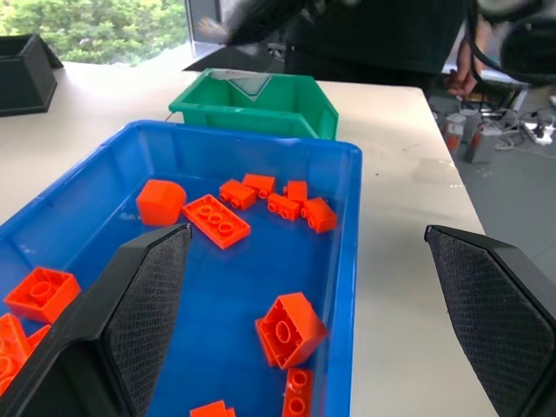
[request] What's the camera depth reading for the spot at pixel (224, 143)? Give it in millimetres. Answer in JSON.
[reply] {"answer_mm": 329}
[request] Distance of the spot at pixel (224, 143) relative to the spot at pixel (391, 200)? Give it in millimetres. Answer in JSON.
[reply] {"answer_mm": 176}
[request] Please verify whether the lens is less than 640 millimeters from the spot at pixel (233, 185). Answer in JSON.
[reply] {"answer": true}
[request] ok so the spot at pixel (165, 173) and the spot at pixel (135, 298), which one is further away from the camera in this shot
Answer in JSON.
[reply] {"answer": "spot at pixel (165, 173)"}
